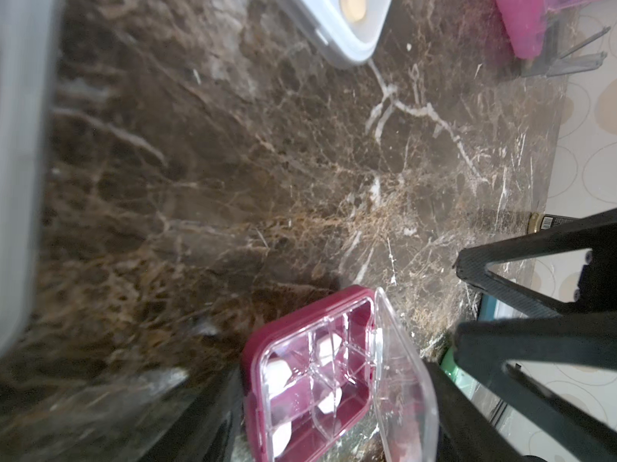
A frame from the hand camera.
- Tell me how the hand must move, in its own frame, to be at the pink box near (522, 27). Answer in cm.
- Right: 16.8 cm / up: 13.4 cm / forward: 21.2 cm
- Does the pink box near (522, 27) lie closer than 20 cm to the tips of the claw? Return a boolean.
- False
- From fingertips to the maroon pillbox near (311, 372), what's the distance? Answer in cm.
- Roughly 2.2 cm
